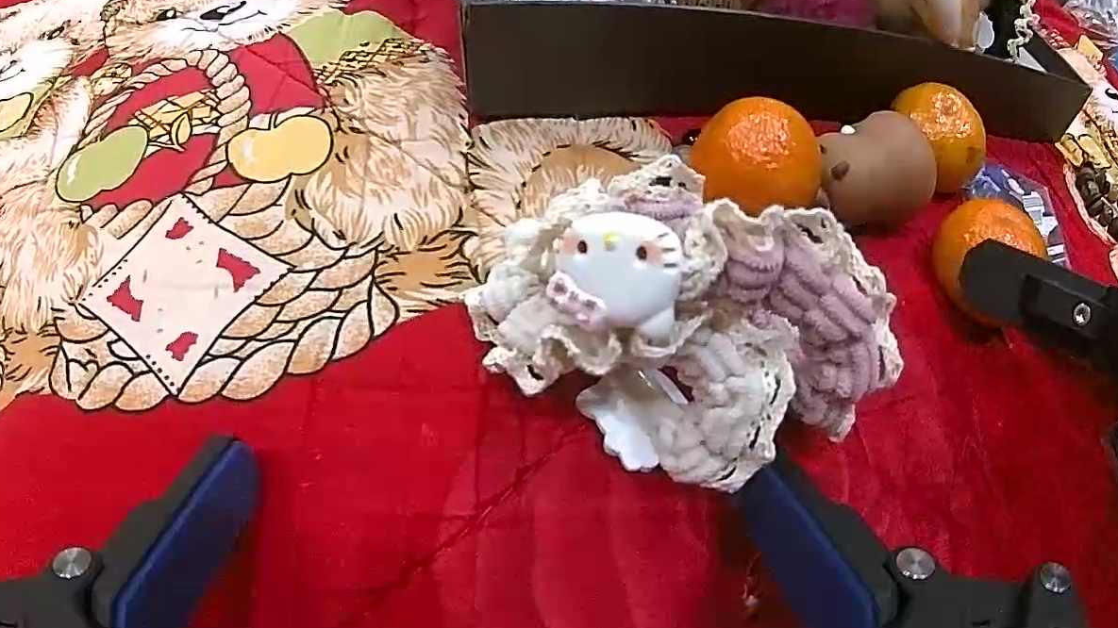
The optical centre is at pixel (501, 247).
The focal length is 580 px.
### If the camera's axes are x right, y down, z forward, what are the coordinates of the white cat clip relative to the camera, in centimeters?
(2.0, 0.2, 8.9)

